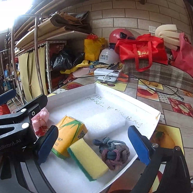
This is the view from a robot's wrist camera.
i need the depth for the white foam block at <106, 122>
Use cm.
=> 19.0 centimeters
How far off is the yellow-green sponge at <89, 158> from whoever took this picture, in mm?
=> 96 millimeters
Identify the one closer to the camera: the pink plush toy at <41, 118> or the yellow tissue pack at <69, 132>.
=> the yellow tissue pack
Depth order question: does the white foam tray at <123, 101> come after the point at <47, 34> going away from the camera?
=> no
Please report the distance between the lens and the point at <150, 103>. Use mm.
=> 298 millimeters
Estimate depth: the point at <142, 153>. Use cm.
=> 6.8 centimeters
